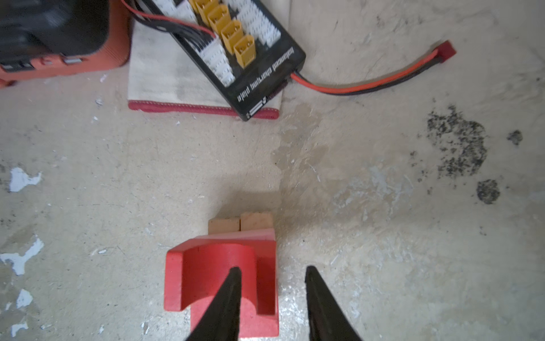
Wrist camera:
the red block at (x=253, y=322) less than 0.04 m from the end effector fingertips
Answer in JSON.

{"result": false}

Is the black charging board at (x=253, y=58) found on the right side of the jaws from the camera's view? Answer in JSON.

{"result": false}

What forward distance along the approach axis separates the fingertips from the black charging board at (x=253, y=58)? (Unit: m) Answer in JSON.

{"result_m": 0.107}

